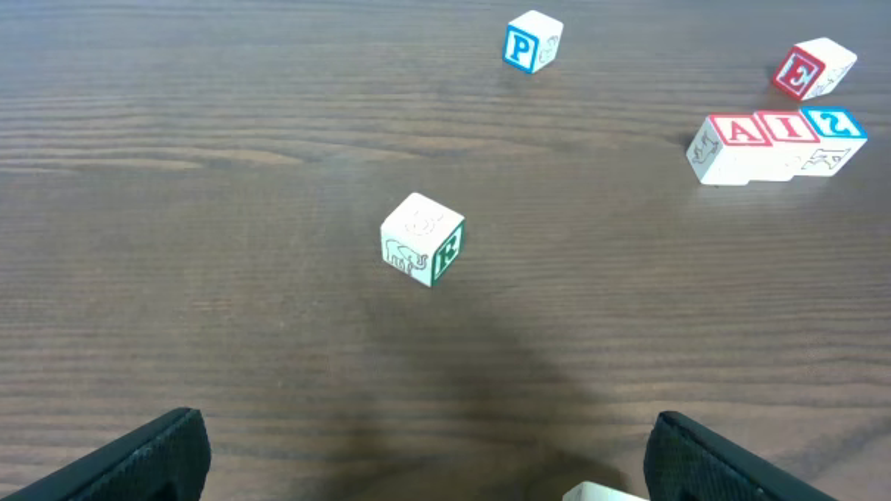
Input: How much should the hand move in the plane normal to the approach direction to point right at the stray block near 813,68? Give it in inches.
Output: The sideways and vertical offset from the gripper's axis to the stray block near 813,68 is 10.8 inches to the right and 2.0 inches up.
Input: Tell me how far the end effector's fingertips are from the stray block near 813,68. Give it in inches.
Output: From the end effector fingertips to the stray block near 813,68 it is 15.9 inches.
